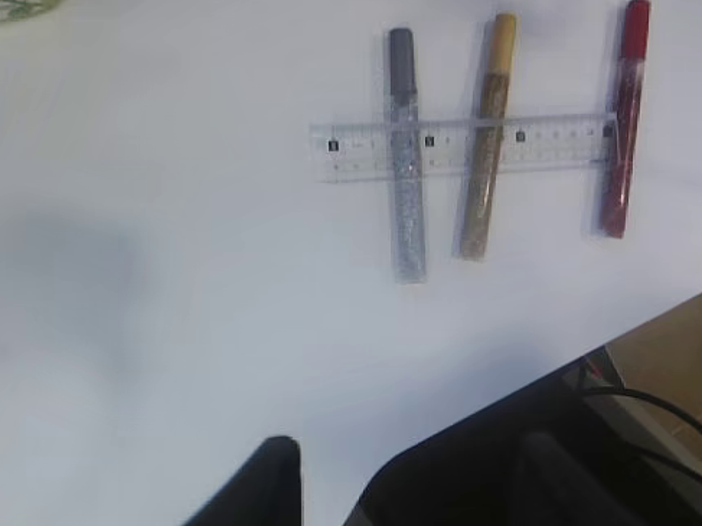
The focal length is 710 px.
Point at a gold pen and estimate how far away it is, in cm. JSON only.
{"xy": [496, 84], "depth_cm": 37.3}
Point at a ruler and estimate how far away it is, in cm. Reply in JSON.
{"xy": [549, 141], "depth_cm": 39.2}
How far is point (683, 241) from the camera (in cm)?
41.1
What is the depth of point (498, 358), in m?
0.389
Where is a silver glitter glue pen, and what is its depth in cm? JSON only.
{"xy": [410, 241], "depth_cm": 36.8}
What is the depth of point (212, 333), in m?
0.358
